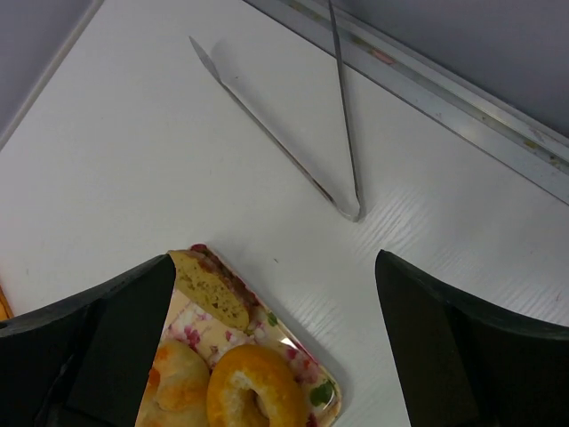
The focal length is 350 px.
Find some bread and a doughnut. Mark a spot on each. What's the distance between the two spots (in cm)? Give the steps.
Bread: at (204, 279), depth ≈ 32.5 cm
Doughnut: at (250, 371), depth ≈ 29.8 cm
Gap in the image plane ≈ 8.6 cm
Depth gap = 32.5 − 29.8 = 2.7 cm
Total distance = √(gap in the image plane² + depth gap²) = √(8.6² + 2.7²) = 9.0 cm
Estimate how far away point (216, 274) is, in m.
0.322
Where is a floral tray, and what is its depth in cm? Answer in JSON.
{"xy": [190, 325], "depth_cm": 36.5}
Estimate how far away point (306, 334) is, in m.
0.324
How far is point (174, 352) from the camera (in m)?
0.338
